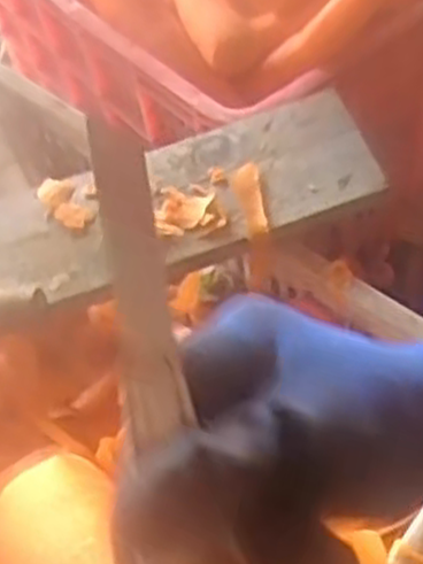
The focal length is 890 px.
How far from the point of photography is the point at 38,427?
0.69 m

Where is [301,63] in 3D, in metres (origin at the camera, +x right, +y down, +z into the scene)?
(0.072, -0.173, 0.695)

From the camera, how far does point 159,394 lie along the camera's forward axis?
0.28m

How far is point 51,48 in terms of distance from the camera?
2.911ft

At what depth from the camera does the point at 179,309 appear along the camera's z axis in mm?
665

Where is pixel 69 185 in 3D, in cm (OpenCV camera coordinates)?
(-10.1, -6.9, 64.1)

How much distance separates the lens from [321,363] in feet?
0.94

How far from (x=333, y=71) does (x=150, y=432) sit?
0.50 meters

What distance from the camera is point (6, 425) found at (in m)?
0.69

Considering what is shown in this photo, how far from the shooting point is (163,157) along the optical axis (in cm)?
65.6

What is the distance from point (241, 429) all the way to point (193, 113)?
0.46m

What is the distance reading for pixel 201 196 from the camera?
2.040 ft

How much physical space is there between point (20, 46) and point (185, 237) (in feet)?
1.56

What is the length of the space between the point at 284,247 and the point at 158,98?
0.20 metres

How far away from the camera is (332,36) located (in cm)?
67.0

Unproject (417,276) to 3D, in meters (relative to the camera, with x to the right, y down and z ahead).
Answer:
(0.226, -0.007, 0.961)
